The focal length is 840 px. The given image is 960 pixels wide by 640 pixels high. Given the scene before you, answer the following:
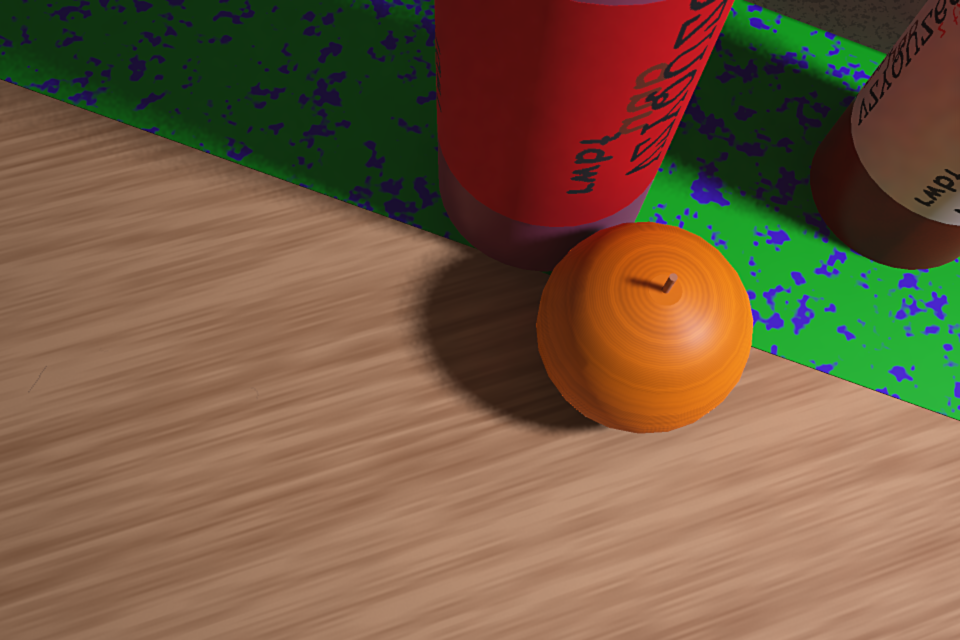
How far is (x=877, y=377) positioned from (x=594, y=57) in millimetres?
195

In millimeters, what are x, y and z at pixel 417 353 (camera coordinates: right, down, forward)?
(-25, 13, 330)

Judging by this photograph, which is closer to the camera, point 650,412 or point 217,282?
point 650,412

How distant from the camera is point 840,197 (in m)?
0.340

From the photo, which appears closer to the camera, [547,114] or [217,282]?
[547,114]

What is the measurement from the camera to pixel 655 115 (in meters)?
0.252

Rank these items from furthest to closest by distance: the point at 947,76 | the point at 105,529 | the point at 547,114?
the point at 105,529 > the point at 947,76 > the point at 547,114

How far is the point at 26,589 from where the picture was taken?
0.967 feet

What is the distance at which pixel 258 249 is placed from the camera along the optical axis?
0.344 m

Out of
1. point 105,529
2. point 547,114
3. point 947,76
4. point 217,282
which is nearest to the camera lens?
point 547,114

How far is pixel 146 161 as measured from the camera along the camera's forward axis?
0.356m

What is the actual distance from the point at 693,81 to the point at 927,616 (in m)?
0.209

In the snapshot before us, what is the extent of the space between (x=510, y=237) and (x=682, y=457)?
10.6 cm

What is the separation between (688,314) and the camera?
266 millimetres

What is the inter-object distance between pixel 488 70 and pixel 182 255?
0.167 m

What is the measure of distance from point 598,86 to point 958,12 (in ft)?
0.400

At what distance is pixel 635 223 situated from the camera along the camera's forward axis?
29.0 centimetres

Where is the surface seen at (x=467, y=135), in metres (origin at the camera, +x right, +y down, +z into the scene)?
(-0.004, -0.061, 0.277)

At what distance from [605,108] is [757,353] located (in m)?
0.143

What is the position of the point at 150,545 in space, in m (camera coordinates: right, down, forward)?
(-0.118, 0.081, 0.301)

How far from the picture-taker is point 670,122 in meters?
0.267

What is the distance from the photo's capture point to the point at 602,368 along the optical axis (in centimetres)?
27.0

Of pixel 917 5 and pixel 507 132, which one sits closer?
pixel 507 132
